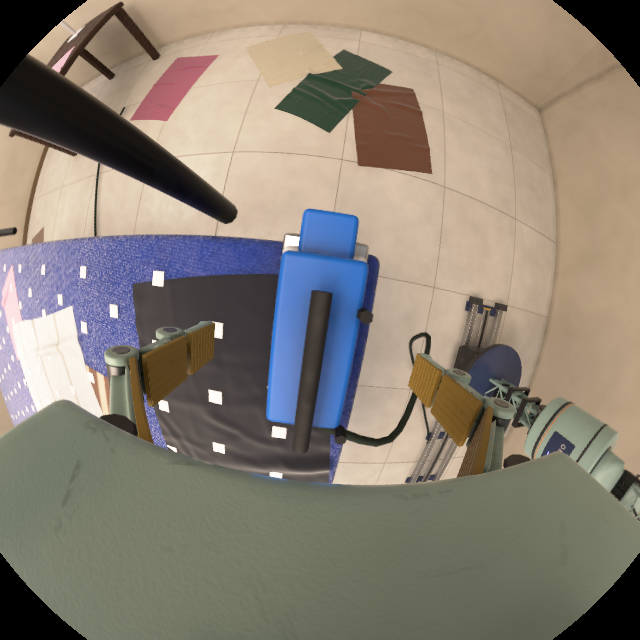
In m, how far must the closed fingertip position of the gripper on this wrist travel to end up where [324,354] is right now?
0.078

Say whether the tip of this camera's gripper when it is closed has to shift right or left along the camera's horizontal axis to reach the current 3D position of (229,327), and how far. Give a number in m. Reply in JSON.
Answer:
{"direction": "left", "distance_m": 0.133}

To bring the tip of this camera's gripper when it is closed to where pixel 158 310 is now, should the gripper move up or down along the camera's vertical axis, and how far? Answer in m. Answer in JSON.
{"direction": "up", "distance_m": 0.047}

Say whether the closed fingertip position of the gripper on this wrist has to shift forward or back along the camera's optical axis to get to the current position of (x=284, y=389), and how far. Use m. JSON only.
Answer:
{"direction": "forward", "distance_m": 0.084}

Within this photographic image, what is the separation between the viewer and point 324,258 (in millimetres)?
255

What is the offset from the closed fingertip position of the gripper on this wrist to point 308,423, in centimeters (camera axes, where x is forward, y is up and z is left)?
(6.2, -8.9, 0.9)

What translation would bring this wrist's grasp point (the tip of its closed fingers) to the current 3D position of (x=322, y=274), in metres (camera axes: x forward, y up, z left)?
(0.060, 0.081, -0.007)

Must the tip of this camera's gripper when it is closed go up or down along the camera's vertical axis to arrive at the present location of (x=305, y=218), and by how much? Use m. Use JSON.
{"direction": "up", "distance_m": 0.152}

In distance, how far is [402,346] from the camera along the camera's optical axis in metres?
1.248

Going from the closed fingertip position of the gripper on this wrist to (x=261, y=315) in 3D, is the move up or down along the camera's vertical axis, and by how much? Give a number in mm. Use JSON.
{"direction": "up", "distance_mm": 38}

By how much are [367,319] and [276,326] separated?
0.334ft

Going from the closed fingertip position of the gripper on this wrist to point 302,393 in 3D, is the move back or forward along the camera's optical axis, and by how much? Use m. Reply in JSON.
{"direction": "forward", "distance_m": 0.055}

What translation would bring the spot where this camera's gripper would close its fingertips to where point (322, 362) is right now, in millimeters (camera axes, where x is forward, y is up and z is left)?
(79, -19, -7)

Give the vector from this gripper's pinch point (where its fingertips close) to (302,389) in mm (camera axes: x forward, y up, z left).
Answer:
(54, -45, 15)

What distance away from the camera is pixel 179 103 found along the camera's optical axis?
91.4 centimetres

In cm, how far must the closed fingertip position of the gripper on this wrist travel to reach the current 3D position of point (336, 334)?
7.8

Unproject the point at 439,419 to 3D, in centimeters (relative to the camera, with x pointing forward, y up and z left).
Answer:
(14.1, -6.9, -8.3)

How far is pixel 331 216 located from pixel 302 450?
28.8 centimetres

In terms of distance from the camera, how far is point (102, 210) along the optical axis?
1.032m

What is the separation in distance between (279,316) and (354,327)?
8.6 cm
